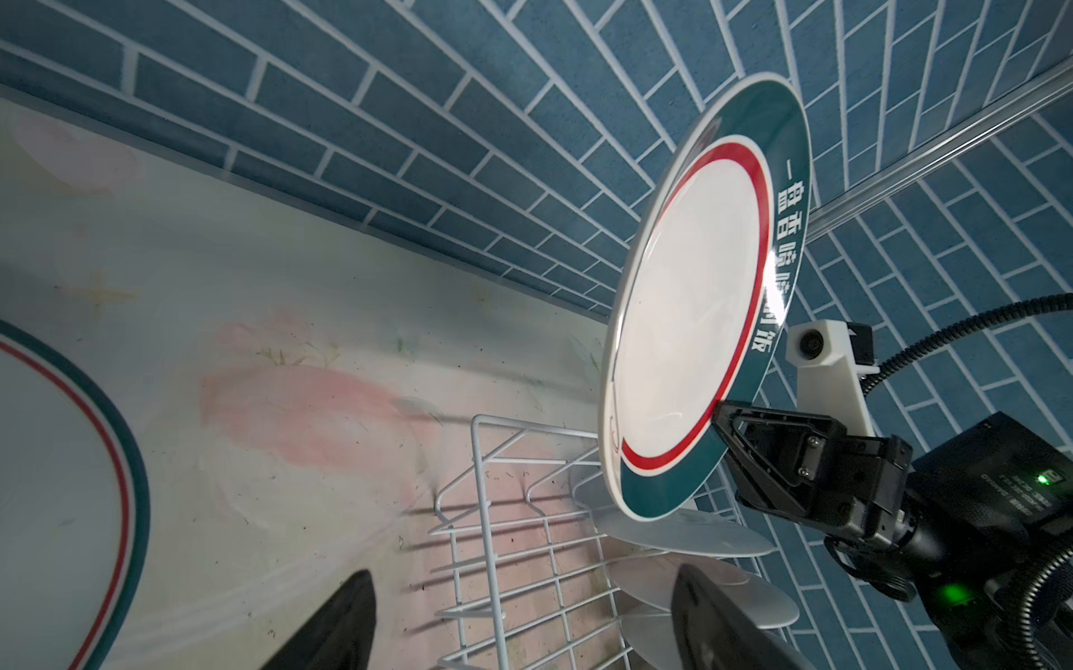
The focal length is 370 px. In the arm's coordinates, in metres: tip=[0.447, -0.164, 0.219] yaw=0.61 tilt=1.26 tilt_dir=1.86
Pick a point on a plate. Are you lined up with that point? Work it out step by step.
Plate: pixel (710, 273)
Spot straight below the gripper: (255, 640)
Offset right in the image ~ 0.117 m
Offset up in the image ~ 0.167 m
Image right, in the arm's axes = (cos(yaw), sin(yaw)) = (cos(0.61), sin(0.61)) = (0.820, 0.573)
Image up, in the arm's axes = (-sin(yaw), cos(yaw)) = (-0.573, 0.820)
Move = offset right * image right + offset up * image up = 0.117 * (0.820, 0.573) + 0.167 * (-0.573, 0.820) = (0.000, 0.204) m
New position = tip + move = (0.447, -0.164) + (0.000, 0.204) = (0.447, 0.040) m
Length of the move = sqrt(0.000**2 + 0.204**2) = 0.204 m
Lined up (within 0.02 m)? 0.204 >= 0.02, so no
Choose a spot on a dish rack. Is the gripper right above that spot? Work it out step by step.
Dish rack: pixel (538, 615)
Spot straight below the gripper: (255, 640)
Offset right in the image ~ 0.229 m
Offset up in the image ~ 0.027 m
Image right, in the arm's axes = (cos(yaw), sin(yaw)) = (cos(0.61), sin(0.61)) = (0.820, 0.573)
Image up, in the arm's axes = (-sin(yaw), cos(yaw)) = (-0.573, 0.820)
Move = offset right * image right + offset up * image up = 0.229 * (0.820, 0.573) + 0.027 * (-0.573, 0.820) = (0.172, 0.153) m
New position = tip + move = (0.447, -0.164) + (0.172, 0.153) = (0.619, -0.011) m
Length of the move = sqrt(0.172**2 + 0.153**2) = 0.230 m
Lined up (within 0.02 m)? 0.230 >= 0.02, so no
